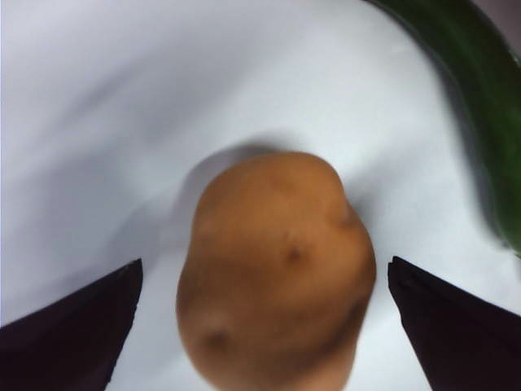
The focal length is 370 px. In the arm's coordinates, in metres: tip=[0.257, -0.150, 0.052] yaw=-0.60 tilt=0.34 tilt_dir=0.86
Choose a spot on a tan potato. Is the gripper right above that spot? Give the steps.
Tan potato: at (278, 280)
Where the gripper would land: (266, 270)
Offset right in the picture ≈ 0.001 m
Offset up in the picture ≈ 0.003 m
Picture right, in the arm's axes = (cos(yaw), sin(yaw)) = (cos(-0.60), sin(-0.60)) = (0.825, -0.565)
Picture up, in the arm's axes = (-sin(yaw), cos(yaw)) = (0.565, 0.825)
Move = offset right × picture right + offset up × picture up = 0.001 × (0.825, -0.565) + 0.003 × (0.565, 0.825) = (0.003, 0.002) m
New position = tip + move = (0.257, -0.150) + (0.003, 0.002) = (0.260, -0.148) m
Distance to move = √(0.003² + 0.002²) = 0.004 m
Lined up (within 0.02 m)? 0.004 < 0.02, so yes
